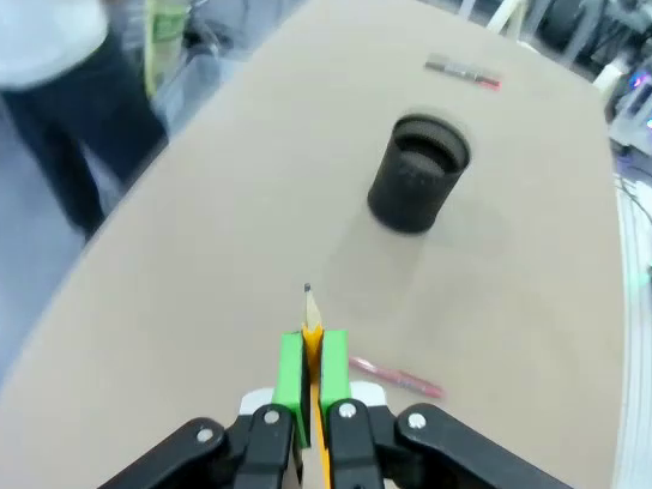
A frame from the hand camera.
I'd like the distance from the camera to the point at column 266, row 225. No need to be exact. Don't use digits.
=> forty-five centimetres
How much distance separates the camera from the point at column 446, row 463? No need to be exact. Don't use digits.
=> nine centimetres
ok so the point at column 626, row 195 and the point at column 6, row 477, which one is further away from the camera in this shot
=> the point at column 626, row 195
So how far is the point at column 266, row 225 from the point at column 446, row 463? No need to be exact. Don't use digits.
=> thirty-eight centimetres
